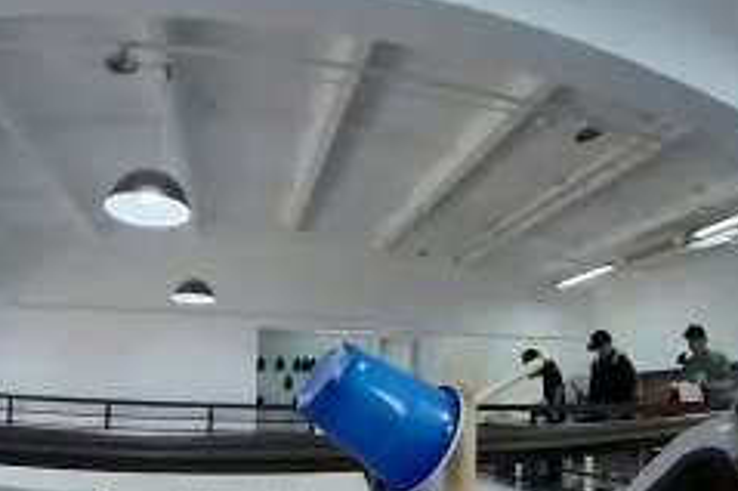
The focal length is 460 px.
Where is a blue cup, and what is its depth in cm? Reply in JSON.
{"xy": [393, 421], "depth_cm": 24.0}
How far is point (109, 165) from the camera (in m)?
4.685
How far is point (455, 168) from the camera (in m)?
4.689
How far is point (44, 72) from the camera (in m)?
3.119
